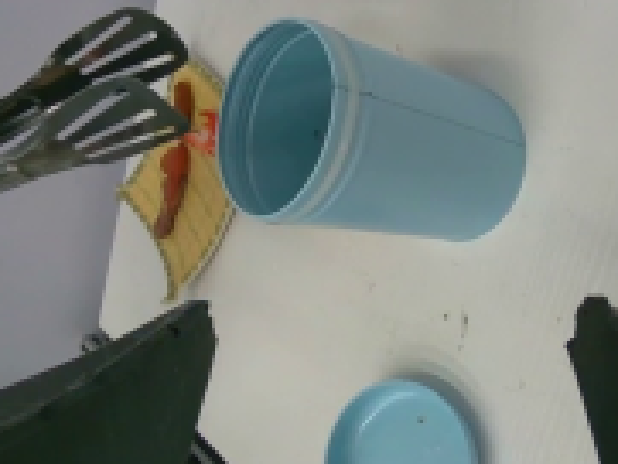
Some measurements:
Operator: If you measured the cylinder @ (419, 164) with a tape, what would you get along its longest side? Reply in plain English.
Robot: About 7.2 inches, I think.
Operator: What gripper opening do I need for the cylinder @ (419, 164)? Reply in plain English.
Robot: Just about 3.7 inches.
